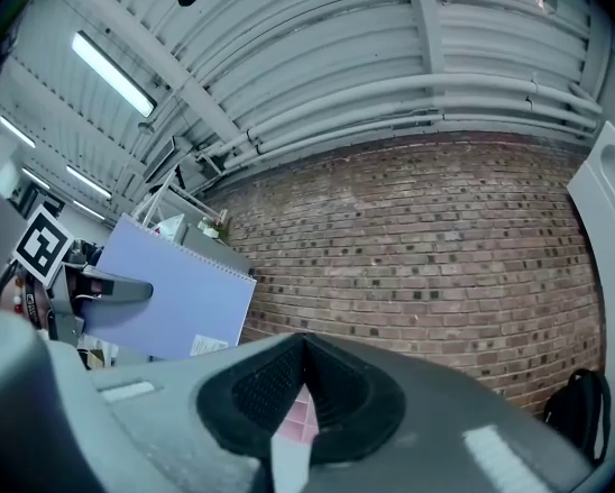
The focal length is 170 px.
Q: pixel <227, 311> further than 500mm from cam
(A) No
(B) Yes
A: (A) No
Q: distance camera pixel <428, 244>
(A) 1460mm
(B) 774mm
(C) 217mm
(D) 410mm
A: (B) 774mm
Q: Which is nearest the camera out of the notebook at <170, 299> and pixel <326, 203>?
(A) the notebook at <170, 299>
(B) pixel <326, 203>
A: (A) the notebook at <170, 299>
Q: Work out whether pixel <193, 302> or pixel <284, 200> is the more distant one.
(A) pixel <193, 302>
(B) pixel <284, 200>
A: (B) pixel <284, 200>
